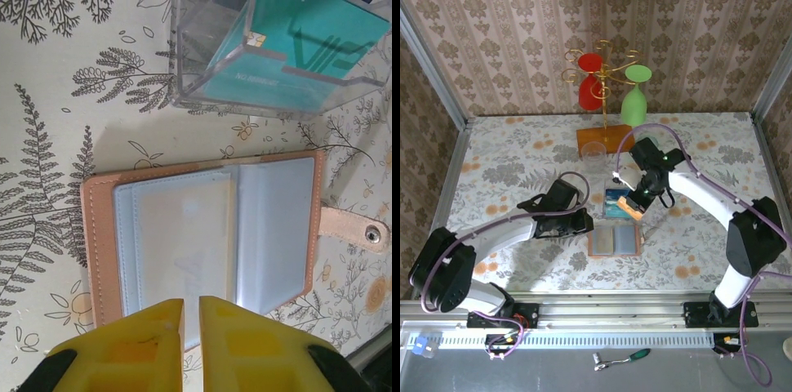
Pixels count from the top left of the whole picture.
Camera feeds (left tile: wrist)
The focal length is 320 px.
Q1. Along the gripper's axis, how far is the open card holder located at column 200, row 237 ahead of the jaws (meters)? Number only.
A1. 0.07

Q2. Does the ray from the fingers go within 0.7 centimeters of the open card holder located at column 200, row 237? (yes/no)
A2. no

